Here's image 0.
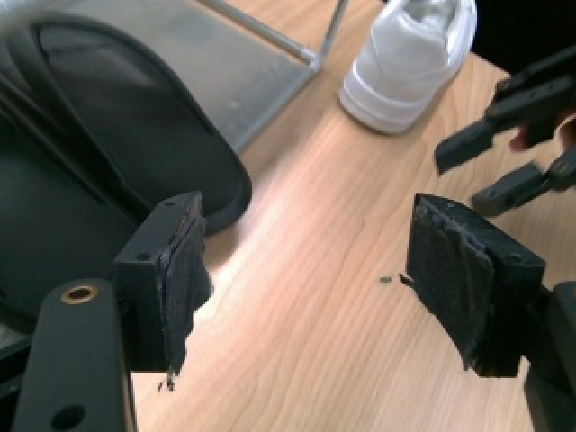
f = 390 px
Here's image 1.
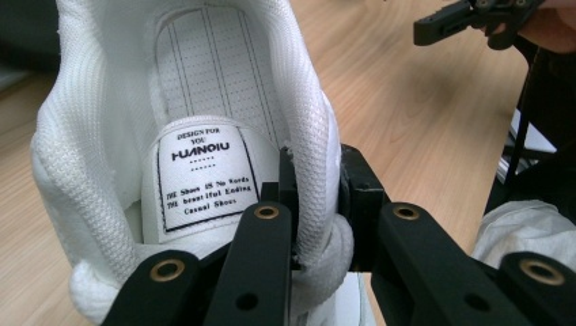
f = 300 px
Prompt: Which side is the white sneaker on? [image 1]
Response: left

